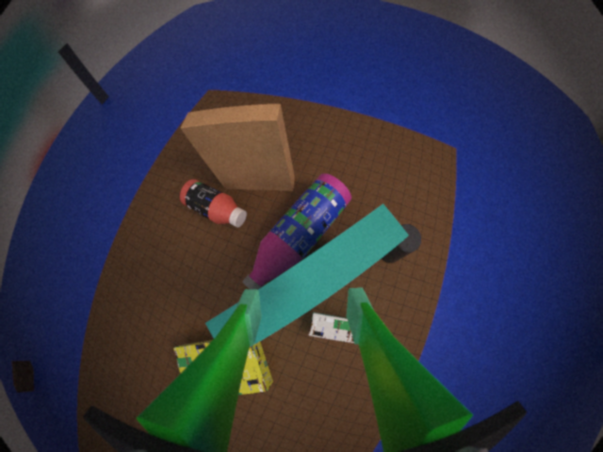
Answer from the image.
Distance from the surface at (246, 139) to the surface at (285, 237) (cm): 14.2 cm
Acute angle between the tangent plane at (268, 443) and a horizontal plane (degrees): 0°
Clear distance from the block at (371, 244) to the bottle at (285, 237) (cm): 2.2 cm
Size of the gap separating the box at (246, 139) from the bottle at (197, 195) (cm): 1.6 cm
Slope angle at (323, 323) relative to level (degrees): 0°
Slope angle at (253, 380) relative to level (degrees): 0°
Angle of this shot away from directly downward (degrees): 19°
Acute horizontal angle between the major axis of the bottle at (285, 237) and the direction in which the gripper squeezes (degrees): 50°
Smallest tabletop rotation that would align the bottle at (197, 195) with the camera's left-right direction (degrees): 28°
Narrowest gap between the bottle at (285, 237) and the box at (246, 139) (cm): 3.2 cm
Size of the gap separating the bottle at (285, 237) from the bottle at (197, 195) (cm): 5.5 cm
